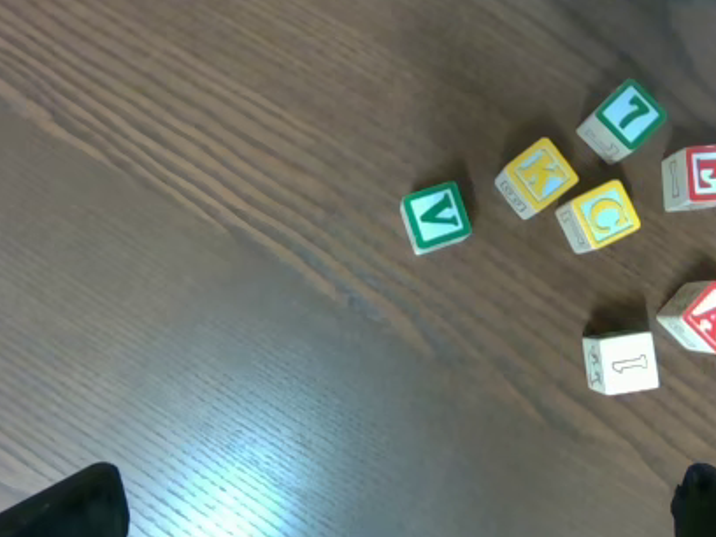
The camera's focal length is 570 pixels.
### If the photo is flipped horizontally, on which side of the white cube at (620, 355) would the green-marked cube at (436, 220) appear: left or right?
Right

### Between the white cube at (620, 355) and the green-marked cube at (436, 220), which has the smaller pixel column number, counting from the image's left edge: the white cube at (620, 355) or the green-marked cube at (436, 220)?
The green-marked cube

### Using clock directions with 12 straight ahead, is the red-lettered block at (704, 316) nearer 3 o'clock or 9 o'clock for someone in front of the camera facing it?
9 o'clock

